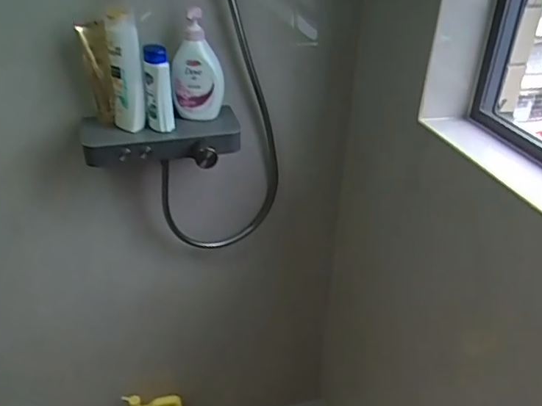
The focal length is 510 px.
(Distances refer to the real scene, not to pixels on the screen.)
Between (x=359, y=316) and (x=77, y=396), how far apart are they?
0.798 m

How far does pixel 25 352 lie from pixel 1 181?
1.608 feet

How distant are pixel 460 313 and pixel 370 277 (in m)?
0.260

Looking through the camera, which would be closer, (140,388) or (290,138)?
(290,138)

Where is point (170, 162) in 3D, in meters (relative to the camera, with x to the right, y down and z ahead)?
(-0.198, -0.080, 1.017)

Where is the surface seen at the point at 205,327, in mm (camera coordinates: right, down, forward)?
(-178, 337, 1396)

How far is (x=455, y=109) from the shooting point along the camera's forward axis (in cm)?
154.9

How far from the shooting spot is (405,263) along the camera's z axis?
4.722ft

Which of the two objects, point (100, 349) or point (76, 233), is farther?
point (100, 349)

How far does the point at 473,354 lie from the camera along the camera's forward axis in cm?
142.4

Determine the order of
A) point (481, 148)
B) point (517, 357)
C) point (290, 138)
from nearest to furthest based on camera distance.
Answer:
point (481, 148)
point (290, 138)
point (517, 357)

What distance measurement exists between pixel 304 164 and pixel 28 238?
0.679 metres

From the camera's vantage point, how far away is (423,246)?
1.396m

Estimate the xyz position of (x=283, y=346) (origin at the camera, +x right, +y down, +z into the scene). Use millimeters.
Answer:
(36, 416, 1488)

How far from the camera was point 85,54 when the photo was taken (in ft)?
3.056

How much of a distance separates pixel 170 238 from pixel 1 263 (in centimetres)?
37.7

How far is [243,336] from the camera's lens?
1.440 m

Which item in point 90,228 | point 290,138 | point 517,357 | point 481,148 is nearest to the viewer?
point 481,148

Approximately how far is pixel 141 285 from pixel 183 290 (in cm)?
10.7

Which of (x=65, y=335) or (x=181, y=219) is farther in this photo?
(x=65, y=335)

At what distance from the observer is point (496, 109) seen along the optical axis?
0.942 meters

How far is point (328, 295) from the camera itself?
4.627ft

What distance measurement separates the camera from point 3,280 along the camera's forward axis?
117.0cm
